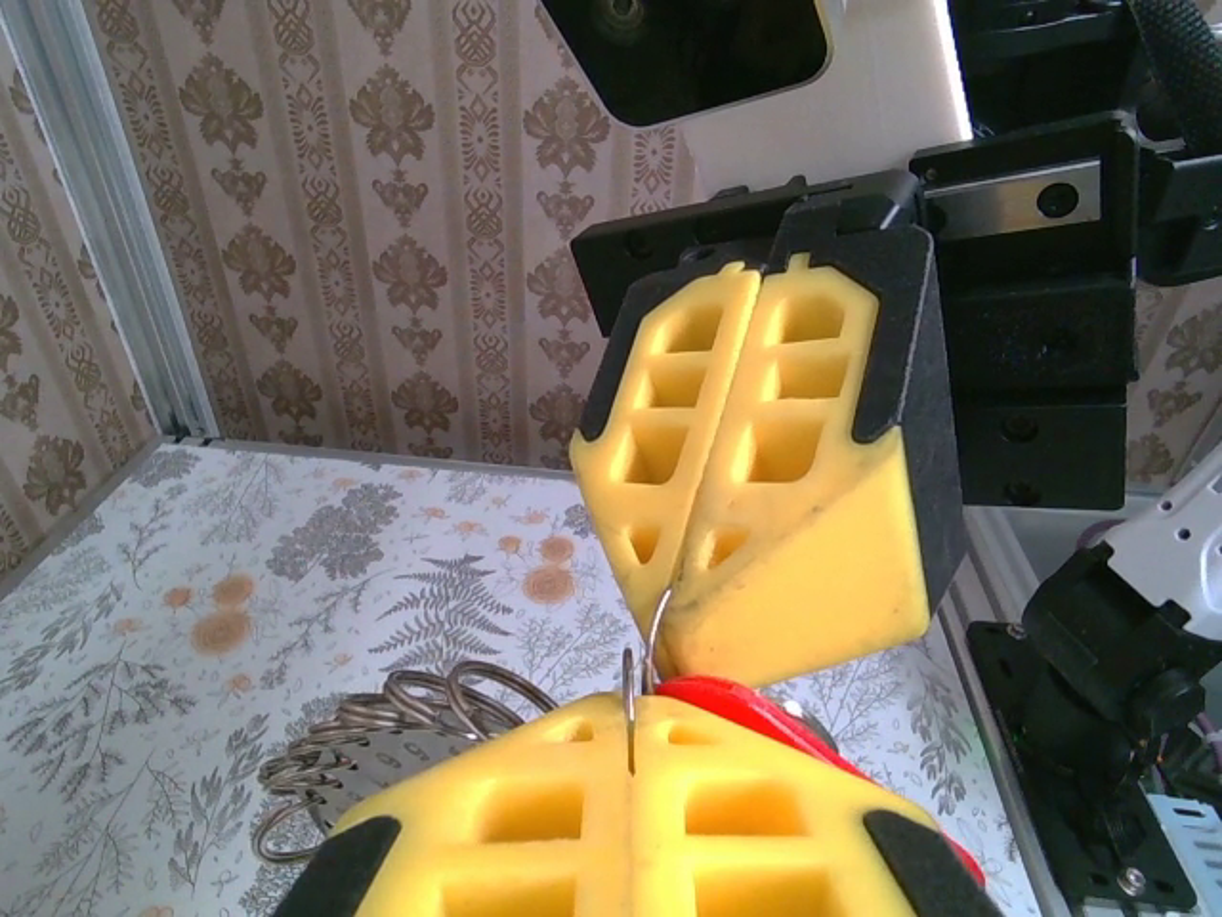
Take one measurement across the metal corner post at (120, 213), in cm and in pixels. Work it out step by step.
True size ~ 5.4 cm
Opposite edges: (83, 228), (145, 204)
Size in the image = sqrt((145 - 83)**2 + (228 - 204)**2) = 66 px
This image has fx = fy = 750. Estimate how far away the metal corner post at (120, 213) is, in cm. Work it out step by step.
Distance = focal length * true size / size in the image = 750 * 5.4 / 66 = 61.4 cm
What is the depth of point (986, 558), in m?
0.63
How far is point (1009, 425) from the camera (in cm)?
14.0
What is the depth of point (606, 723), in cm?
8.2
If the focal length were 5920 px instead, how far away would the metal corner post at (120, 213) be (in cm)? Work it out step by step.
Distance = focal length * true size / size in the image = 5920 * 5.4 / 66 = 484.4 cm
